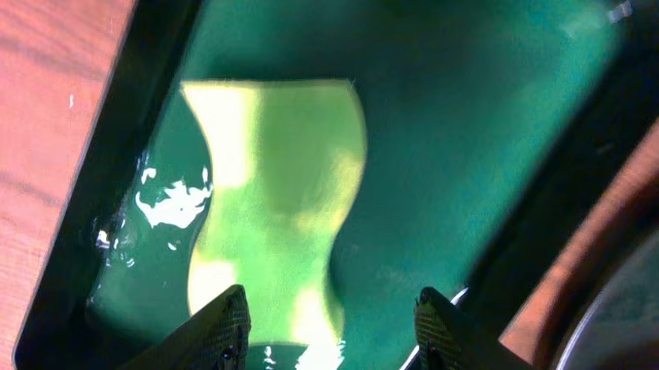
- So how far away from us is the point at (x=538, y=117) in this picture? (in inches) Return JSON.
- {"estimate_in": 6.6}
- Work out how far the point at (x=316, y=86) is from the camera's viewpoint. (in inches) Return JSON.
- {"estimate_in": 5.8}
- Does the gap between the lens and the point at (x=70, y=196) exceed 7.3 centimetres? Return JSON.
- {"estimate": true}
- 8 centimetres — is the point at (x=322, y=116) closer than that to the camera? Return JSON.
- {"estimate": false}
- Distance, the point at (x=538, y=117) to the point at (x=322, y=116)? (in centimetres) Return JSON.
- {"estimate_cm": 10.9}
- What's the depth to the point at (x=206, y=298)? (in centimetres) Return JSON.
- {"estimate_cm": 16.1}
